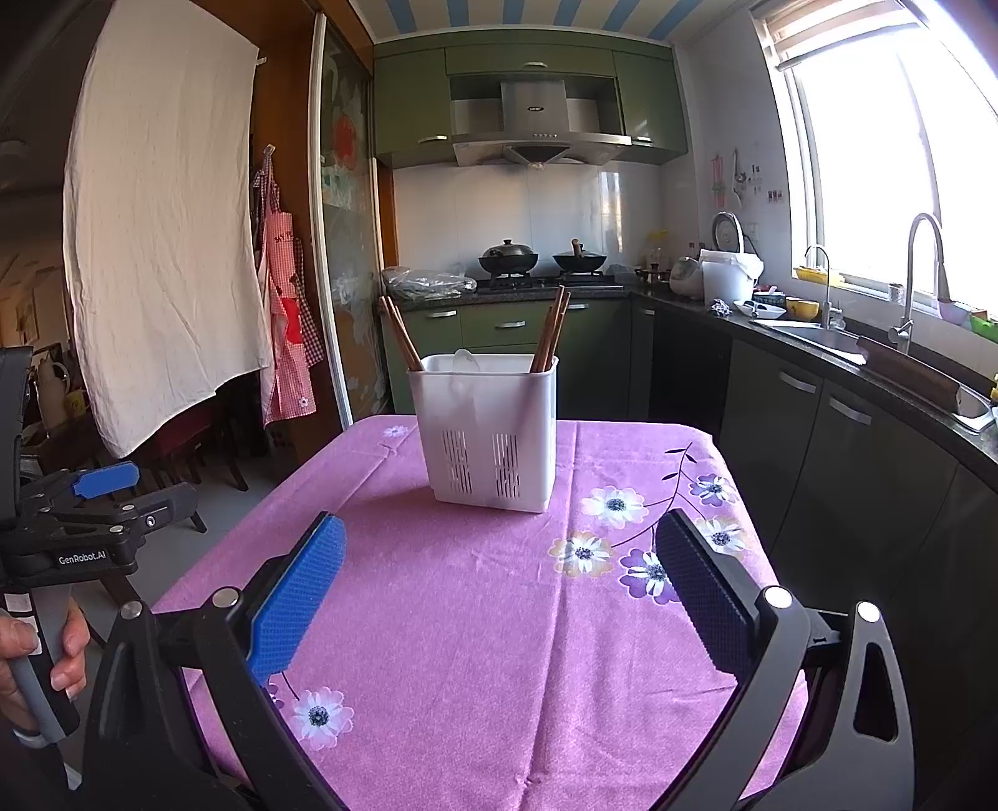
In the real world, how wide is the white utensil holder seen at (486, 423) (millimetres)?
139 mm
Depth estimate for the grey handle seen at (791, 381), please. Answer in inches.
28.3 in
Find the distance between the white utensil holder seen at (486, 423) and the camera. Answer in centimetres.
37.0 cm
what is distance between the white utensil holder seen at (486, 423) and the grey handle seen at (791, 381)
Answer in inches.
31.6 in
